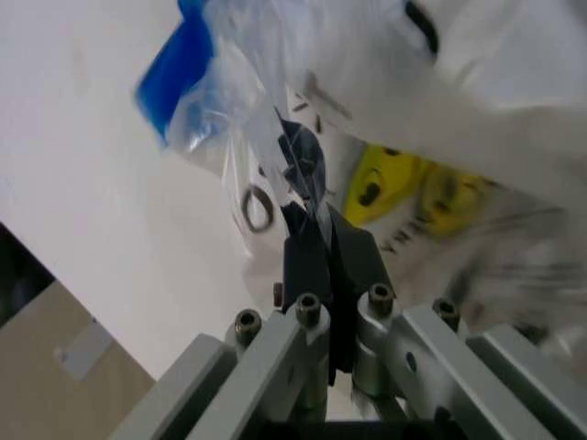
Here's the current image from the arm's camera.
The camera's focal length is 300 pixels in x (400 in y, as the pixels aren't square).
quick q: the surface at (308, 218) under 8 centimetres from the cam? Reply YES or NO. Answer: NO
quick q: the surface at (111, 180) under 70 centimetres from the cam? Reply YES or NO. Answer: YES
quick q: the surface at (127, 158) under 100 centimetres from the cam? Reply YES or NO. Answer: YES
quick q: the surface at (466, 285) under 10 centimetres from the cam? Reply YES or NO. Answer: NO
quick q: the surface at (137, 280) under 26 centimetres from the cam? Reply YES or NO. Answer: NO
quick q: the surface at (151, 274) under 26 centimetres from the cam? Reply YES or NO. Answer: NO
